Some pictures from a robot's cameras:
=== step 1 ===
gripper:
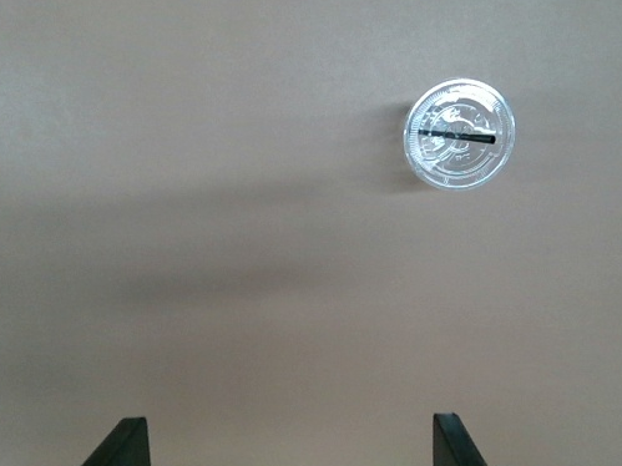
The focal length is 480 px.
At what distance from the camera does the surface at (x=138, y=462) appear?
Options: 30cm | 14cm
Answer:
14cm
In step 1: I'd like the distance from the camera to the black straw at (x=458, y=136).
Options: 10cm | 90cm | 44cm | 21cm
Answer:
44cm
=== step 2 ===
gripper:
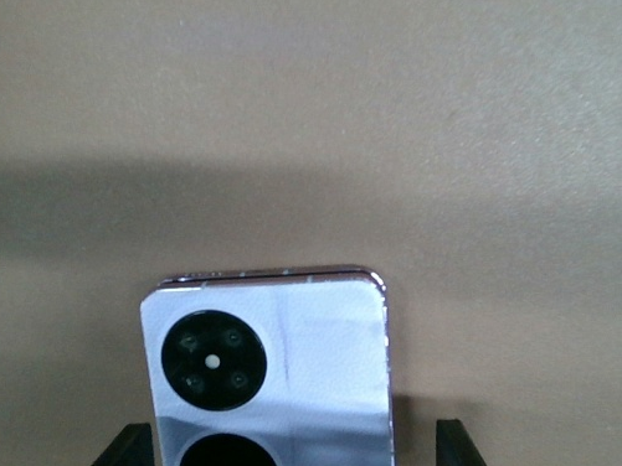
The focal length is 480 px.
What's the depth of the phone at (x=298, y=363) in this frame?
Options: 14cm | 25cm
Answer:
14cm
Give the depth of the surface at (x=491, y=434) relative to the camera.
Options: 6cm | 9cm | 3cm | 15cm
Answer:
15cm
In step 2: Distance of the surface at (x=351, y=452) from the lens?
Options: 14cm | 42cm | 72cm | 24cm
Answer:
14cm
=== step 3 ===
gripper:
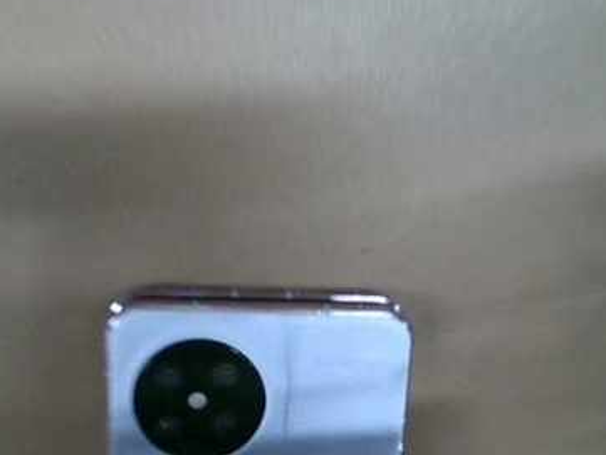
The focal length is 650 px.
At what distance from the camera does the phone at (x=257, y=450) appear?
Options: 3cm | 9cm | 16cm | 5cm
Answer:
16cm
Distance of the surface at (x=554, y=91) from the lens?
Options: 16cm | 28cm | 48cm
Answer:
16cm
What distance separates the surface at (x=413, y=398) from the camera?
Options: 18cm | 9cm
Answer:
18cm
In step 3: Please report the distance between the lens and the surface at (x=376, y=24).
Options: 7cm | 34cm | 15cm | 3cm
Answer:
15cm
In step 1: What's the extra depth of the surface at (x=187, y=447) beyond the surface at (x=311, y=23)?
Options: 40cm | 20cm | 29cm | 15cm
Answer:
15cm
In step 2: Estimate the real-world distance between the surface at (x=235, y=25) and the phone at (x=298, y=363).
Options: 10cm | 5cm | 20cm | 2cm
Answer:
10cm
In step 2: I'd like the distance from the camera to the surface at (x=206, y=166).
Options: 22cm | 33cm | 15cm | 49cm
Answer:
15cm
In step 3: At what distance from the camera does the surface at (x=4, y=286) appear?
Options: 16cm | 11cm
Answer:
16cm
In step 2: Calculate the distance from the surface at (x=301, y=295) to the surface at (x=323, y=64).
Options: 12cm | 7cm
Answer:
7cm
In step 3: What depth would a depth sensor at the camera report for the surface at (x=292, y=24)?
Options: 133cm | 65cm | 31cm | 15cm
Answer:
15cm
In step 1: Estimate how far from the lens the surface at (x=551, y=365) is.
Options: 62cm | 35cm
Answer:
62cm
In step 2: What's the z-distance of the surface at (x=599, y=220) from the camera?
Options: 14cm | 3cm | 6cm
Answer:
14cm
